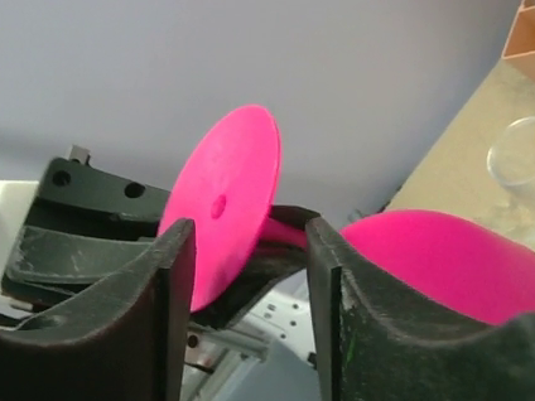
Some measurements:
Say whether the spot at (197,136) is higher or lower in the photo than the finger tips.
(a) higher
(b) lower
a
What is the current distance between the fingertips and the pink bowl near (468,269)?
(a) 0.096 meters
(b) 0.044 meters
a
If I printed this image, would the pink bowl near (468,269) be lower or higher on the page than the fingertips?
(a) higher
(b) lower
b
